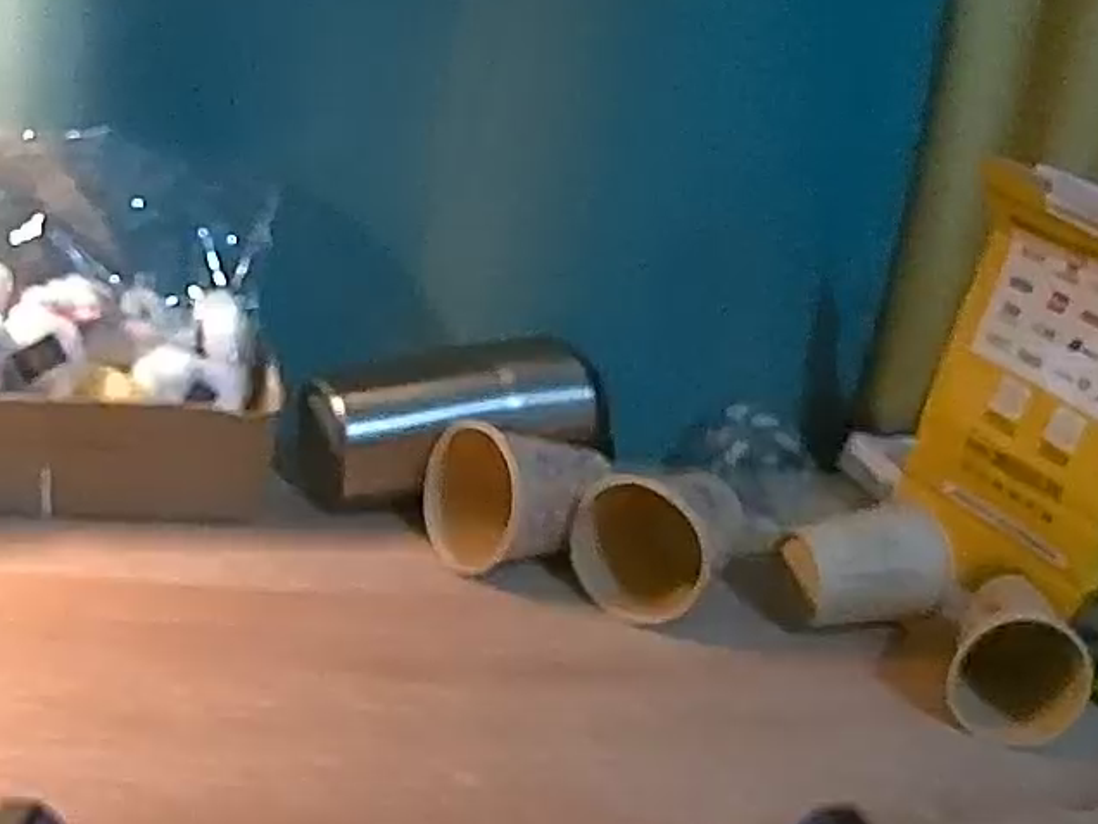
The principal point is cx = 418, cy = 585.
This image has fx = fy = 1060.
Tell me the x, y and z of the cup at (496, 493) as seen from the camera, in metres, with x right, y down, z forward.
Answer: 0.038, -0.027, 0.528
